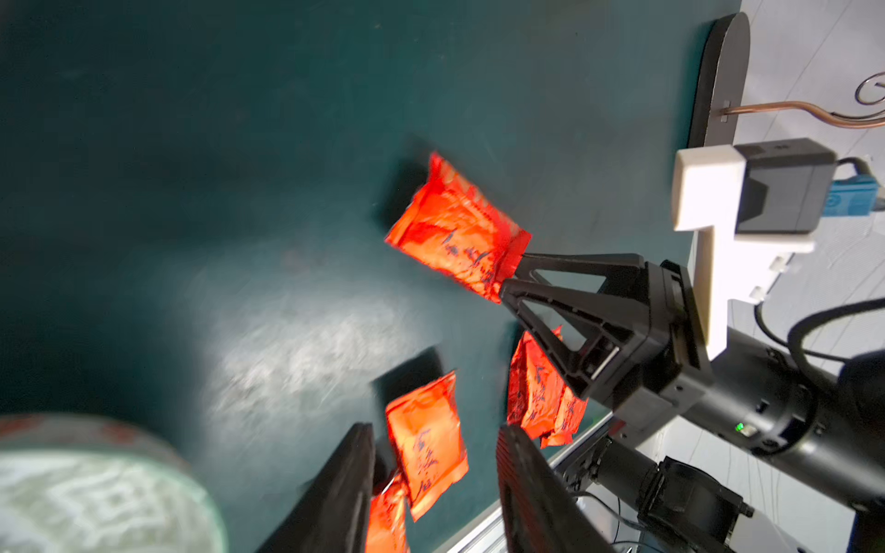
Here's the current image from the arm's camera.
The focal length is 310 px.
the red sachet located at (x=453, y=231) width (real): 1.9 inches
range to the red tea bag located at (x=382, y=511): 7.6 inches
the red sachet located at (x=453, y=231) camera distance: 6.9 inches
